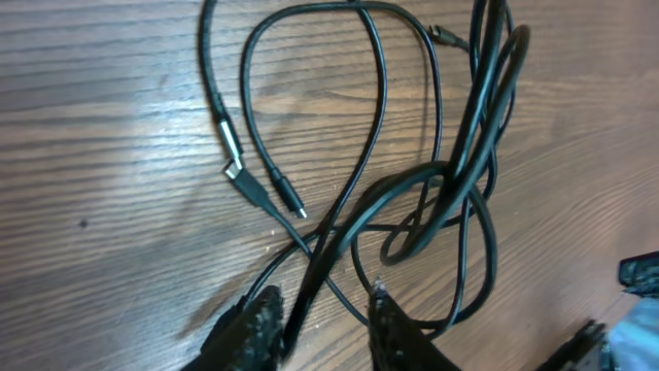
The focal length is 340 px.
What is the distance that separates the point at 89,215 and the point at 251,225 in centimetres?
8.2

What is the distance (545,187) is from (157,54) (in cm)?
41.8

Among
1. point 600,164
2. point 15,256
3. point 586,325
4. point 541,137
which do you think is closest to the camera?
point 15,256

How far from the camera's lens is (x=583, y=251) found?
18.65 inches

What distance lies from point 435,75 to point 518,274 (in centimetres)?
25.8

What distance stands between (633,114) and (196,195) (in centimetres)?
65.8

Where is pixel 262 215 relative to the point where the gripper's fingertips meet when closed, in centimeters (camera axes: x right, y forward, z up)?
(-4.1, 11.2, 1.5)

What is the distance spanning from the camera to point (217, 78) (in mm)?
185

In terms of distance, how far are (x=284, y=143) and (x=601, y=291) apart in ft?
1.95

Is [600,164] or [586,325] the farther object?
[586,325]

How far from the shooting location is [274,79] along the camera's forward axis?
0.663ft

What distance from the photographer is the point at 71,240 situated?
157 mm

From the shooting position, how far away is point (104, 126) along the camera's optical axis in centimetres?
15.9

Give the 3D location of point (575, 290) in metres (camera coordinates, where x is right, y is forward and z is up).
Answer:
(0.350, 0.474, -0.149)

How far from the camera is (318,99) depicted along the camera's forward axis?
0.22m

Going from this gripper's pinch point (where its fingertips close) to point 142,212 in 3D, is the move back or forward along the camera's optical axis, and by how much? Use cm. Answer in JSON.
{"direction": "forward", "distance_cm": 7.6}

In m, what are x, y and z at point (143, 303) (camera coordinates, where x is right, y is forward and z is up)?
(-0.099, 0.176, -0.062)

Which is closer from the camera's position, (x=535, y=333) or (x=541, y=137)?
(x=541, y=137)

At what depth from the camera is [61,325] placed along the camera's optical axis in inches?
6.21

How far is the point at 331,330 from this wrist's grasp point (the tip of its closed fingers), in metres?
0.17

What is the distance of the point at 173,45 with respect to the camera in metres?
0.17

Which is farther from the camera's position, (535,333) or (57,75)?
(535,333)

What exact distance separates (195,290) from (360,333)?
13.6 cm

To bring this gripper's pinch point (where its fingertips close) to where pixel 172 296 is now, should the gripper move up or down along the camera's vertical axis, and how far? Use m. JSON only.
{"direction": "down", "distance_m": 0.027}

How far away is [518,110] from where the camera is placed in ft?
1.14

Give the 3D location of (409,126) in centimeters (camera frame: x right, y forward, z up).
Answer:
(6.3, 26.6, 4.8)

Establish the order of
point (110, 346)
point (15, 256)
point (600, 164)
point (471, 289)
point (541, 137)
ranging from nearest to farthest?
point (15, 256) → point (110, 346) → point (471, 289) → point (541, 137) → point (600, 164)
